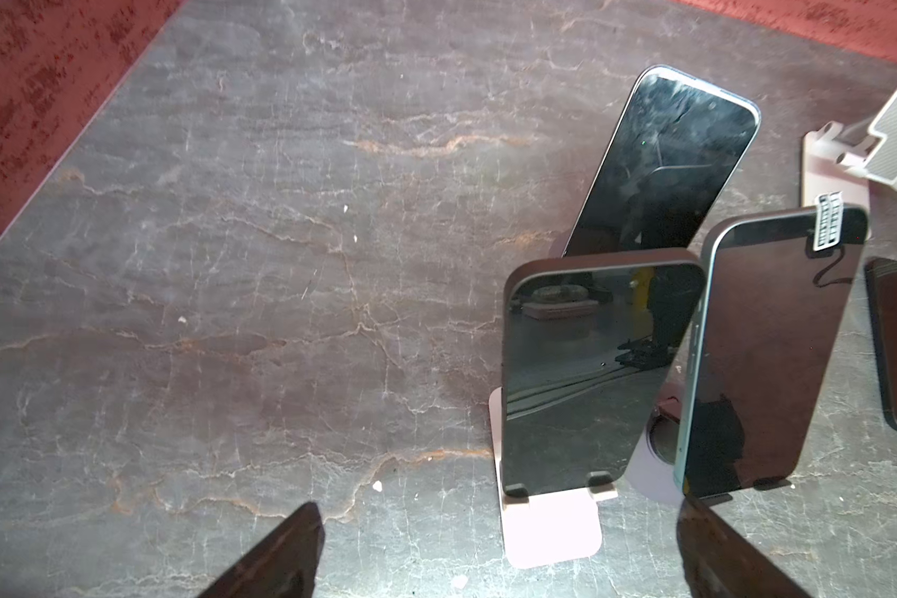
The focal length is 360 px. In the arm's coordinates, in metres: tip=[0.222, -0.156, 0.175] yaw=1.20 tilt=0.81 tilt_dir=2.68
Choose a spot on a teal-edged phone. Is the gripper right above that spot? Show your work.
Teal-edged phone: at (777, 352)
Going straight down, the gripper lands at: (474, 477)
Error right in the picture ≈ 0.139 m
Error up in the picture ≈ 0.056 m
Picture right, in the arm's axes = (cos(yaw), sin(yaw)) = (cos(1.20), sin(1.20)) = (0.362, 0.932)
Picture up, in the arm's axes = (-sin(yaw), cos(yaw)) = (-0.932, 0.362)
Move = error right × picture right + error up × picture up = 0.139 × (0.362, 0.932) + 0.056 × (-0.932, 0.362) = (-0.002, 0.150) m
Target = tip + move = (0.222, -0.156) + (-0.002, 0.150) = (0.220, -0.006) m
Distance to move = √((-0.002)² + 0.150²) = 0.150 m
Lined up (within 0.02 m)? 0.150 ≥ 0.02, so no
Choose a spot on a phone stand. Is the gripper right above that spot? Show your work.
Phone stand: at (550, 529)
Going straight down, the gripper lands at: (474, 477)
Error right in the picture ≈ 0.052 m
Error up in the picture ≈ -0.031 m
Picture right, in the arm's axes = (cos(yaw), sin(yaw)) = (cos(1.20), sin(1.20)) = (0.362, 0.932)
Picture up, in the arm's axes = (-sin(yaw), cos(yaw)) = (-0.932, 0.362)
Move = error right × picture right + error up × picture up = 0.052 × (0.362, 0.932) + (-0.031) × (-0.932, 0.362) = (0.048, 0.037) m
Target = tip + move = (0.222, -0.156) + (0.048, 0.037) = (0.270, -0.119) m
Distance to move = √(0.048² + 0.037²) = 0.061 m
Lined up (within 0.02 m)? 0.061 ≥ 0.02, so no
